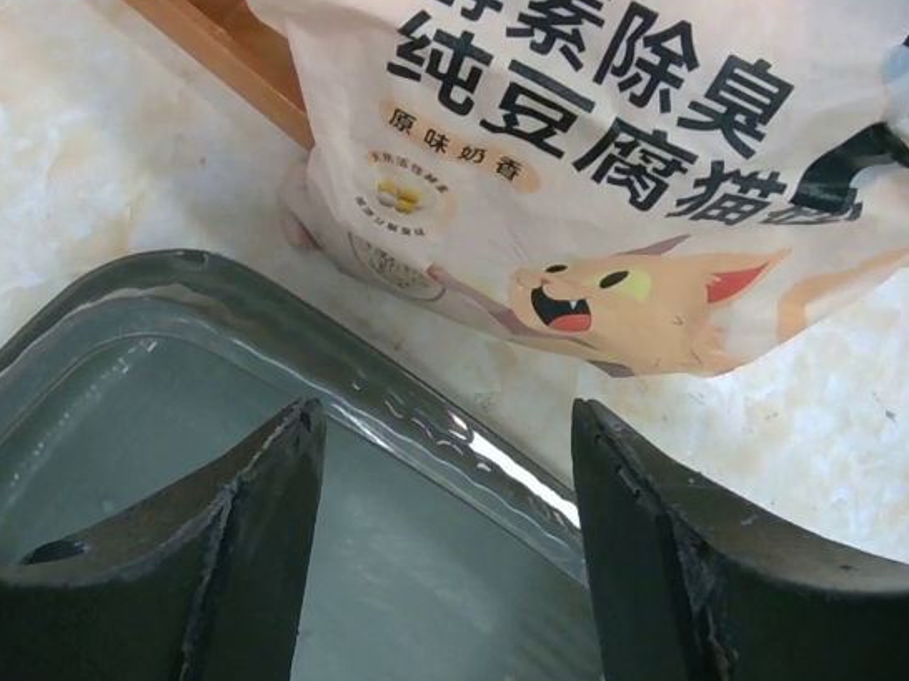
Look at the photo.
Are my finger tips less than 200 mm off from the orange compartmented organiser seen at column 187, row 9?
No.
Are my finger tips less than 60 mm off from the printed peach bag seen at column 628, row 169?
No.
